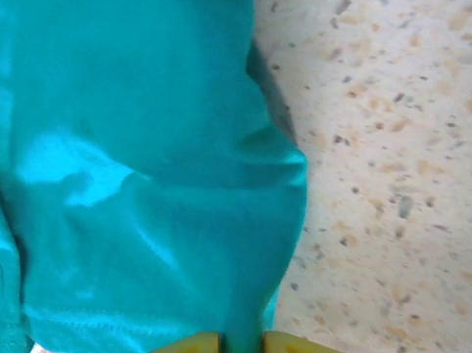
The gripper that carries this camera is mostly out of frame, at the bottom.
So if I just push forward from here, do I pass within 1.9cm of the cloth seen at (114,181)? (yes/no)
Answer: no
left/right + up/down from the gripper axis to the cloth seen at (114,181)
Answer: left: 4.1cm, up: 2.6cm
